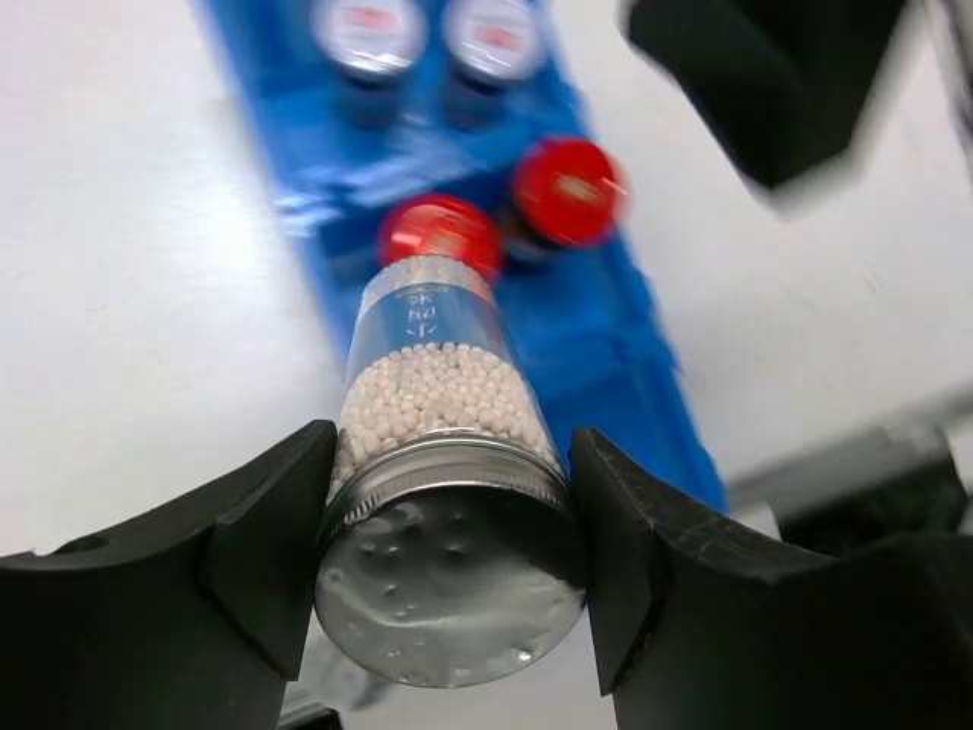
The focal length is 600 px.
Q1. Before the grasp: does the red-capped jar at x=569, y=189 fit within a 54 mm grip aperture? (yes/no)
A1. no

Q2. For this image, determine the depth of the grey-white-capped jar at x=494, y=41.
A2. about 396 mm

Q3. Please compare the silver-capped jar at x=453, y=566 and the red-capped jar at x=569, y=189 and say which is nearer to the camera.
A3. the silver-capped jar

